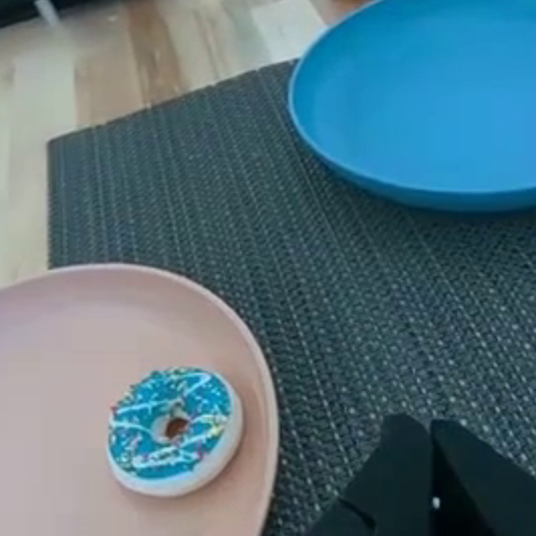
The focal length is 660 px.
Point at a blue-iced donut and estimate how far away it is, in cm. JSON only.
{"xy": [176, 418], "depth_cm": 23.2}
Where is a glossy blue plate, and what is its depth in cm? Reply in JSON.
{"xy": [498, 85], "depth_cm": 35.7}
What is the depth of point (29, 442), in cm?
25.5
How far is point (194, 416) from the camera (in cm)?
23.1
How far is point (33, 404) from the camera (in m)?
0.265
